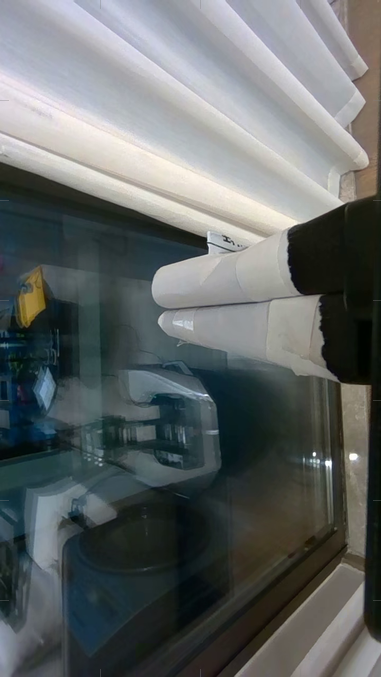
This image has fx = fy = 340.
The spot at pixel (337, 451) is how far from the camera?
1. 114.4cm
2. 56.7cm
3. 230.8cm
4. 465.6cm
1. 114.4cm
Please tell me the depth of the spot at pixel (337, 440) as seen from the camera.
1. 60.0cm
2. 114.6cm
2. 114.6cm
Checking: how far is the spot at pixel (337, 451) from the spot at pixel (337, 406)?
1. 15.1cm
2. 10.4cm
1. 15.1cm
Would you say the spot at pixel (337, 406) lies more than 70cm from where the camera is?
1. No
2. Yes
2. Yes
